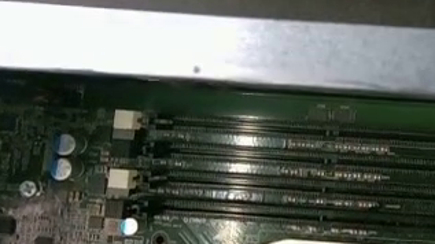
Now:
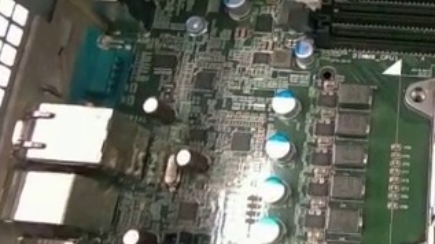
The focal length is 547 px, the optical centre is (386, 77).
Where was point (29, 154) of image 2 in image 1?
out of view
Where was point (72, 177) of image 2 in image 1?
out of view
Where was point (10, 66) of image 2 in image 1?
out of view
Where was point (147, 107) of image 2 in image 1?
out of view
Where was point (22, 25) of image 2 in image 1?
out of view
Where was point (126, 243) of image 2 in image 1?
out of view
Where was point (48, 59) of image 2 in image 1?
out of view
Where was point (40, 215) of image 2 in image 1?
out of view
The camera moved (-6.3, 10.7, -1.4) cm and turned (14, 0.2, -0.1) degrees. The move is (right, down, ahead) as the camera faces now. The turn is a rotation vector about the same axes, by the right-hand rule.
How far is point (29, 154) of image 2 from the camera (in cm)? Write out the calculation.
Match in image 1: out of view, so can't triangulate
Depth ≈ 15.3 cm
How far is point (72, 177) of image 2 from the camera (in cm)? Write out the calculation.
Match in image 1: out of view, so can't triangulate
Depth ≈ 15.2 cm
